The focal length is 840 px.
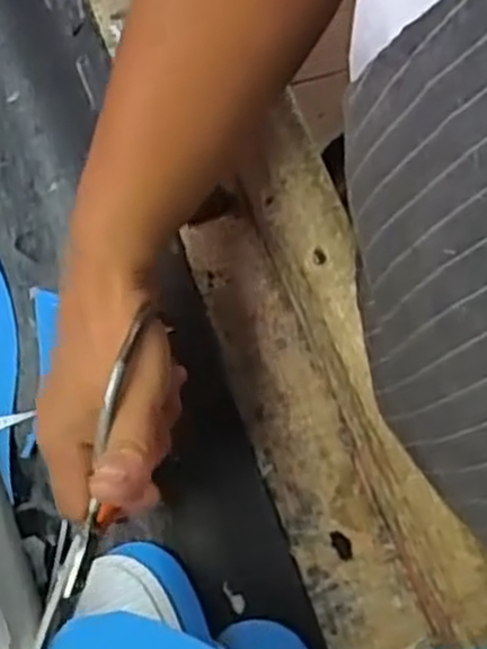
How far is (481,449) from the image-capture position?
0.279 m

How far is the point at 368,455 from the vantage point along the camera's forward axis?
460 mm

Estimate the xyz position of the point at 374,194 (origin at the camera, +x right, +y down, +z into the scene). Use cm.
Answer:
(4.2, -4.3, 28.4)

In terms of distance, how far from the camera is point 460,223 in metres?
0.253

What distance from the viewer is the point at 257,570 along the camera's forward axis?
470mm

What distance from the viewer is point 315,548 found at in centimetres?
46.5

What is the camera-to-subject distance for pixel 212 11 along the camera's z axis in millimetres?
368

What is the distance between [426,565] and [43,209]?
0.958 feet

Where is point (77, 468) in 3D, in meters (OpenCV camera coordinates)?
(-0.076, 0.065, 0.374)

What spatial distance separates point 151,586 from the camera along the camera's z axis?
463mm

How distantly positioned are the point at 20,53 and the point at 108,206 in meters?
0.198

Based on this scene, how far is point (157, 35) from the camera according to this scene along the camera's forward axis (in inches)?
14.44

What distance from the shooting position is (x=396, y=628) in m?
0.457

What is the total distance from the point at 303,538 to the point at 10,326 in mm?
209

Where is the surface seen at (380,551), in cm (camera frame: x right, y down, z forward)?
(7.1, 12.1, 46.3)
